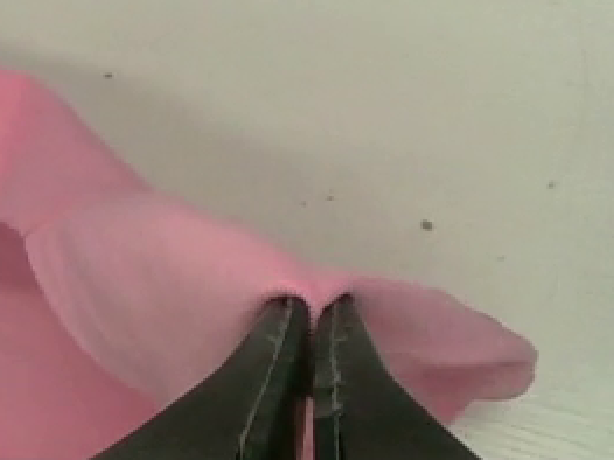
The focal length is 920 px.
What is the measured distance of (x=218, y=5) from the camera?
1.817 ft

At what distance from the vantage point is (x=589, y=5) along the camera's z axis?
0.53m

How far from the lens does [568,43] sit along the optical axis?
0.53 meters

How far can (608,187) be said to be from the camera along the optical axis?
0.50m

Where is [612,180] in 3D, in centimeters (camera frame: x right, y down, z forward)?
(17.0, -2.7, 49.9)

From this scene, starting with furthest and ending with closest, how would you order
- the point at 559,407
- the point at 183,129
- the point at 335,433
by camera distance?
the point at 183,129
the point at 559,407
the point at 335,433

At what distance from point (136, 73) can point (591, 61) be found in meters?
0.27

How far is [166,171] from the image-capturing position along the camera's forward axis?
52.5 cm

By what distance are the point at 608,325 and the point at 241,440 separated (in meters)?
0.42

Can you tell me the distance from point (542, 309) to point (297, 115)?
176mm

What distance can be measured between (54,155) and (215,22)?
243mm

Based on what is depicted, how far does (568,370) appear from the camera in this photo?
0.47m

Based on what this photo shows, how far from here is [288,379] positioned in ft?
0.36

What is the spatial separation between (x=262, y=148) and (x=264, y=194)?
2.8 centimetres

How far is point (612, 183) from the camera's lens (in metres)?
0.50

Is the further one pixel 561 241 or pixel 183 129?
pixel 183 129

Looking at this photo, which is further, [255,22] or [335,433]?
[255,22]

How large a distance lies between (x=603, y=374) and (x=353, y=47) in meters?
0.23

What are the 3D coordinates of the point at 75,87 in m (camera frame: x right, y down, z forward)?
(-0.136, -0.084, 0.547)

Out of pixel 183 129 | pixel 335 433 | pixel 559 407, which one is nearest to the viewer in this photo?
pixel 335 433

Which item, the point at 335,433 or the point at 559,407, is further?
the point at 559,407

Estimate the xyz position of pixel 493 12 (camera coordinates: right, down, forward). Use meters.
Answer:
(0.111, -0.129, 0.535)

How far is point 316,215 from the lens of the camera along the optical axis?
509 mm
